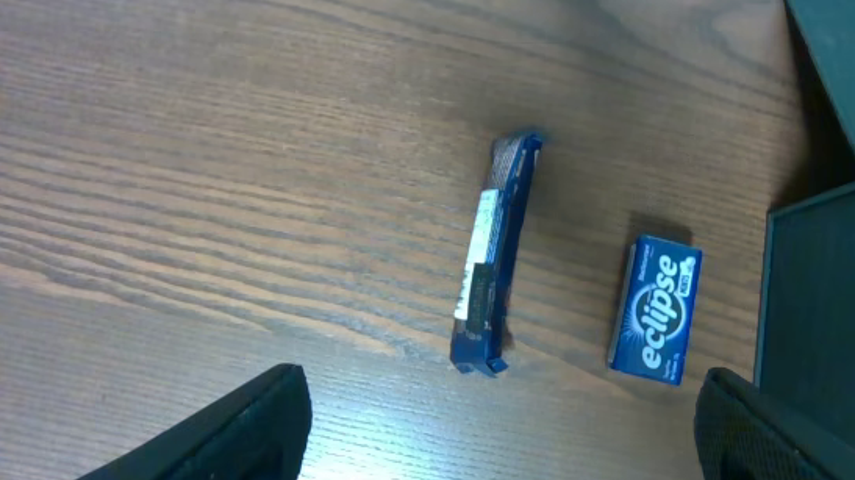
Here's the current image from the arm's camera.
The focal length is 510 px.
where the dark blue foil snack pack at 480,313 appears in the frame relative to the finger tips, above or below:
Above.
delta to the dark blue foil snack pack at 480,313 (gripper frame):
0.9cm left, 9.3cm down, 14.7cm forward.
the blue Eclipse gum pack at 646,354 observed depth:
27.4cm.
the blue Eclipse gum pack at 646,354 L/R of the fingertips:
Right.
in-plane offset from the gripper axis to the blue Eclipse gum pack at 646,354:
8.0cm right, 11.6cm down.
